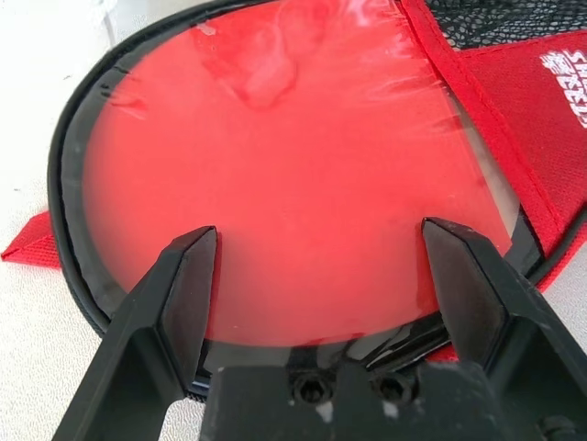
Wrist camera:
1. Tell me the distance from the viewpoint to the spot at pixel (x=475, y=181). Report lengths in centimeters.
roughly 14.1cm
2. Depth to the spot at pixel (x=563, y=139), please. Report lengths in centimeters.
roughly 14.9cm
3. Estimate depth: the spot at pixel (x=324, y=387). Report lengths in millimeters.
roughly 60mm
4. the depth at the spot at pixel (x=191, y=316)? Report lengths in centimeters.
roughly 9.7cm
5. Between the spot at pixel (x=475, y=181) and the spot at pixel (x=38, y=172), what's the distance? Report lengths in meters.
roughly 0.195m
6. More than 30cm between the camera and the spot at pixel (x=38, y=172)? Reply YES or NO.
NO
